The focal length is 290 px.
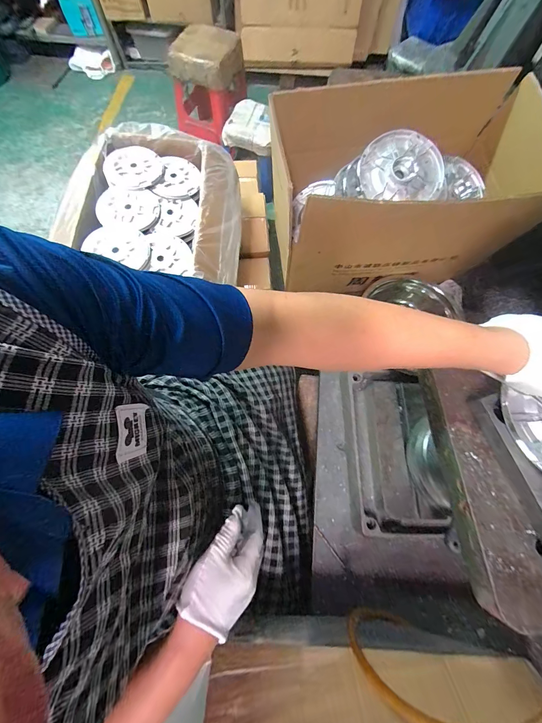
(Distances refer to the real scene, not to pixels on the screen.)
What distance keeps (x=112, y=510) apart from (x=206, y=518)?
21.8cm

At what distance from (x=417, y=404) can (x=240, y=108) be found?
1.507 m

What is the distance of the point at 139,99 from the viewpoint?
167.0cm

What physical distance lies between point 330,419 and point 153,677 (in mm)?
455

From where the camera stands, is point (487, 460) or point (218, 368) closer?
point (218, 368)

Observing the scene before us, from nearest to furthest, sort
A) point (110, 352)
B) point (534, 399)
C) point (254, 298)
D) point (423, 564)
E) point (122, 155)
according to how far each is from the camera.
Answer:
point (110, 352), point (254, 298), point (534, 399), point (423, 564), point (122, 155)

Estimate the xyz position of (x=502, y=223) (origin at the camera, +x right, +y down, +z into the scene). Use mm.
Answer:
(399, -244, 499)

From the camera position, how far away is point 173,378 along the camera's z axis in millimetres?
544

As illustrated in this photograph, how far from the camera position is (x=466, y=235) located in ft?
1.725

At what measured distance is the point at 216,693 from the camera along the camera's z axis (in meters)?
0.391

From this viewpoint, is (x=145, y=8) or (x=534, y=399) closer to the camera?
(x=534, y=399)

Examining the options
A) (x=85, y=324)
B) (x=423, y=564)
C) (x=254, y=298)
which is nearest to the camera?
(x=85, y=324)

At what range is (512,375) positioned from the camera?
291 mm

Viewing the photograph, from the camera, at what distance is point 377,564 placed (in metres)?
0.586

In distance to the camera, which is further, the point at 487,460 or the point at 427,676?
the point at 427,676

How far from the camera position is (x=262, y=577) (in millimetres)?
556

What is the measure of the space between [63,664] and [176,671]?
179 millimetres

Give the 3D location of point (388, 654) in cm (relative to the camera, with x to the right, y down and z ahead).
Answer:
(15.8, 39.2, 44.4)

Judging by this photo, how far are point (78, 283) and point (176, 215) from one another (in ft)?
1.892

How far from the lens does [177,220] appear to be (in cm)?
66.1

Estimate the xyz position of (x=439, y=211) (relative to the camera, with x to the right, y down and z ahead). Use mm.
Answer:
(266, -242, 451)

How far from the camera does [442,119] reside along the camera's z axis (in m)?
0.552

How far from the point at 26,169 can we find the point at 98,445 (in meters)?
2.400
